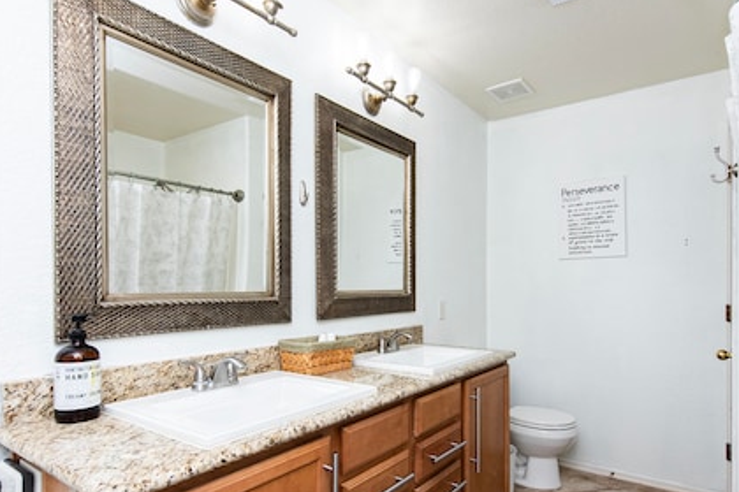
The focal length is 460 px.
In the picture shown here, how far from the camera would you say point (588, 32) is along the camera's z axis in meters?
2.31

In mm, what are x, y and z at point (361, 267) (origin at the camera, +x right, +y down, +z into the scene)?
(-40, 113, 2145)

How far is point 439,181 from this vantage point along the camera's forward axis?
2.81 meters

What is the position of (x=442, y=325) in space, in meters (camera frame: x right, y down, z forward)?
(0.44, 0.50, 2.75)

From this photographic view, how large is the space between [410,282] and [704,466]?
2.00 m

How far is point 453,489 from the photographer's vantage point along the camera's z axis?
1689 millimetres

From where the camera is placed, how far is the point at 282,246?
173 cm

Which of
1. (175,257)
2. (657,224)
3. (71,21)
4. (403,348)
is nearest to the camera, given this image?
(71,21)

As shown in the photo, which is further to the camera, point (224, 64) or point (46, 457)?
point (224, 64)

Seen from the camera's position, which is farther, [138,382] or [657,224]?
[657,224]

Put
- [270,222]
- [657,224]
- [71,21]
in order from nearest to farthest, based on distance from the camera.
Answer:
[71,21]
[270,222]
[657,224]

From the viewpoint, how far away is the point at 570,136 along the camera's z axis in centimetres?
313

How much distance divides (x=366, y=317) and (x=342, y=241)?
40 centimetres

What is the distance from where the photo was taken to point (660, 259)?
2.79 metres

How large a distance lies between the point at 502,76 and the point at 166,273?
86.9 inches

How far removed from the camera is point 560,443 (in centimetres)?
250

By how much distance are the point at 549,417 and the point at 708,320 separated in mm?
1044

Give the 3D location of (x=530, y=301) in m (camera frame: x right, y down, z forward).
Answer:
(1.11, 0.40, 3.18)

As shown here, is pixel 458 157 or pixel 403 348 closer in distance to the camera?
pixel 403 348

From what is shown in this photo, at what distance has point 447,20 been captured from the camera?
2.21 meters

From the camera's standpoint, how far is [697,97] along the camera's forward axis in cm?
276

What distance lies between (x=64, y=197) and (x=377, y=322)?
1442mm

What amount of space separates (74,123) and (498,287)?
2792mm
